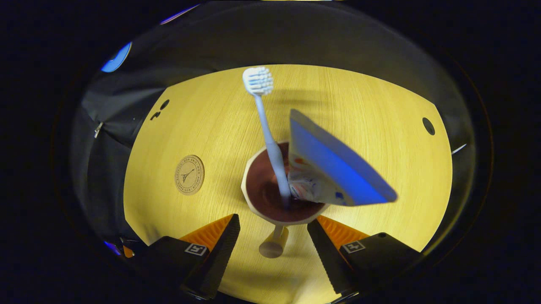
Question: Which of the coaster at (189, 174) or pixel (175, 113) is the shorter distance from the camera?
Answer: The coaster at (189, 174).

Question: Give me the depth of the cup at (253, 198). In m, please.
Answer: ~0.110 meters.

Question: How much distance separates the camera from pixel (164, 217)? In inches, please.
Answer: ~8.8 inches.

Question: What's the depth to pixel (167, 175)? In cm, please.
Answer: ~25.5 centimeters.

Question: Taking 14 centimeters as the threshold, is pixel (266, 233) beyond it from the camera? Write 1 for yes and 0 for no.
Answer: 1

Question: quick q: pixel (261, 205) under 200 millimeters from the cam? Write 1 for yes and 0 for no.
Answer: 1

